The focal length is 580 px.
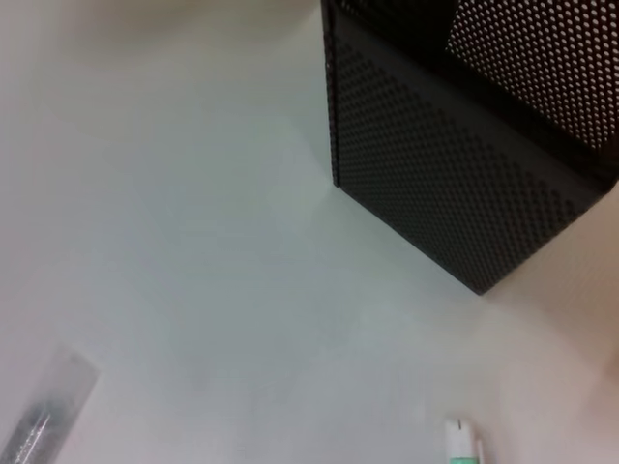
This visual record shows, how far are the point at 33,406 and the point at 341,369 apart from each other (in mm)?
112

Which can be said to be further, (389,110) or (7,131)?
(7,131)

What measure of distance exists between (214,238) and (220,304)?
27 mm

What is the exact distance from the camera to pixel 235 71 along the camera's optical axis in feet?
0.821

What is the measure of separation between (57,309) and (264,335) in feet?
0.261

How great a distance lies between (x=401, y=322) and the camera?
0.215 metres

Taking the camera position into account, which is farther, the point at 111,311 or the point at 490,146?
the point at 111,311

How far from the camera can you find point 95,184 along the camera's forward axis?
0.782 ft

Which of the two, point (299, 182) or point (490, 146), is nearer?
point (490, 146)

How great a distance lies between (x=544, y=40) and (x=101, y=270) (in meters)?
0.180

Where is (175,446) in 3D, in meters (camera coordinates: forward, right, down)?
(0.207, -0.049, 0.074)

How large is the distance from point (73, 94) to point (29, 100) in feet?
0.063

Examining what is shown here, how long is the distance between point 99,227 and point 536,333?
0.170 m

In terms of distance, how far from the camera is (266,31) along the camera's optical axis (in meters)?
0.255

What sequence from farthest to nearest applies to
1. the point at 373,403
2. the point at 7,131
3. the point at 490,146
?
the point at 7,131, the point at 373,403, the point at 490,146

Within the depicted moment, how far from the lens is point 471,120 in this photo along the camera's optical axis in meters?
0.124

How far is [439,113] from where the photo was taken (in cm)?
13.1

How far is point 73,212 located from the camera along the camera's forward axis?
235 mm

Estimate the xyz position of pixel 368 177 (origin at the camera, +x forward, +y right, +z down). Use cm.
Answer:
(19.8, 1.8, -1.9)

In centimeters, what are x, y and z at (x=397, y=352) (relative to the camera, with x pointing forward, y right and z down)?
(21.2, 3.0, 4.3)

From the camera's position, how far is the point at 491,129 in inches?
4.79

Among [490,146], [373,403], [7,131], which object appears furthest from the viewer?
[7,131]

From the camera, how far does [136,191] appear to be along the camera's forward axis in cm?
23.6
